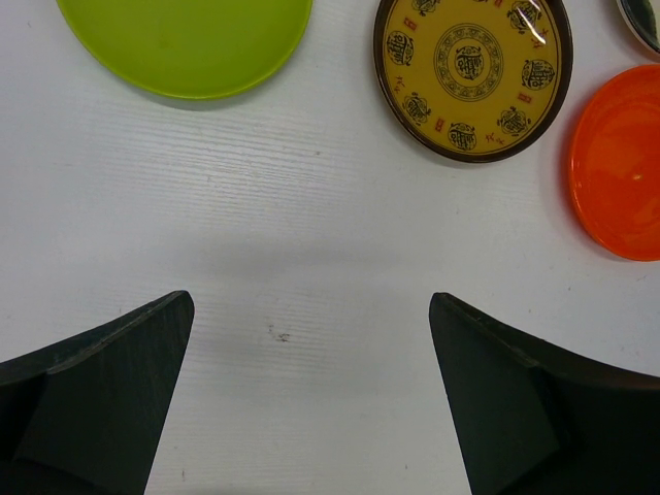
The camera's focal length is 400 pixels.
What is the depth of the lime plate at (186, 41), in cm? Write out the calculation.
True size ~ 12.1 cm
Edge pixels: (88, 50), (294, 50)
Size in pixels = 294 - 88 = 206 px
Distance from the camera = focal length * true size / size in pixels = 400 * 12.1 / 206 = 23.5 cm
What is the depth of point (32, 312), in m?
0.251
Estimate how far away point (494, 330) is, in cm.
10.1
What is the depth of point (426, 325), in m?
0.302
